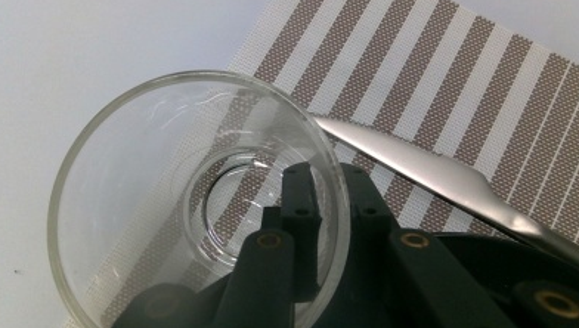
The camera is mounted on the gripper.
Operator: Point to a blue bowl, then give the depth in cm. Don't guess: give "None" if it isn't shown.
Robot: None
Operator: Determine the distance from pixel (307, 274) to the knife at (440, 176). (in cm)
Don't guess: give "None" if it isn't shown.
Robot: 11.3
Operator: Let me know the depth of pixel (95, 9). (in cm)
Robot: 18.0
